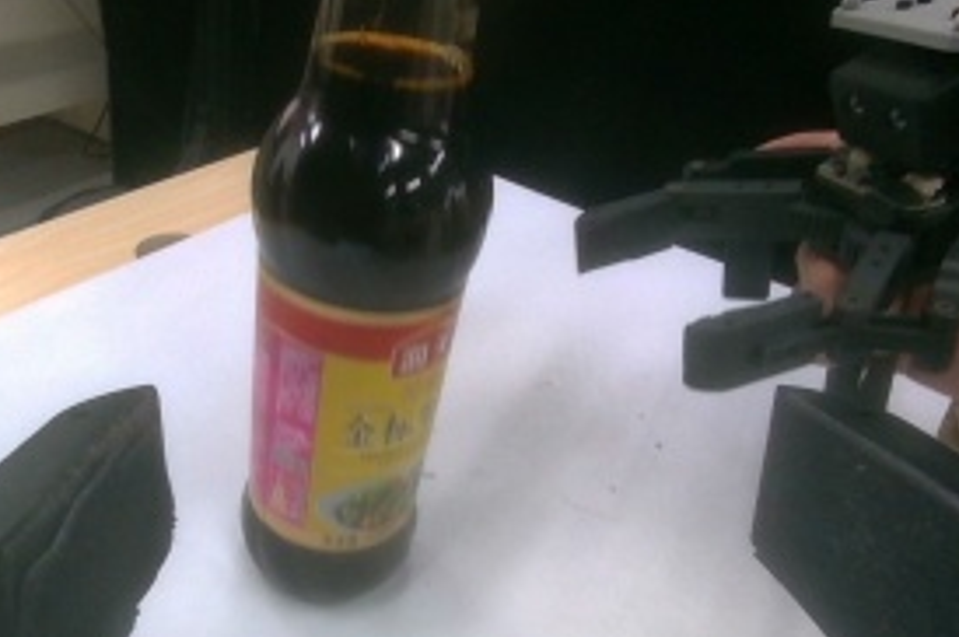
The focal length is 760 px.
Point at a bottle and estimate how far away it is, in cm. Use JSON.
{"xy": [369, 292], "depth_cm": 19.4}
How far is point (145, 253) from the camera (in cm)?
49.2
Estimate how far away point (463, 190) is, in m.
0.19
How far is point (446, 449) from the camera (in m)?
0.36
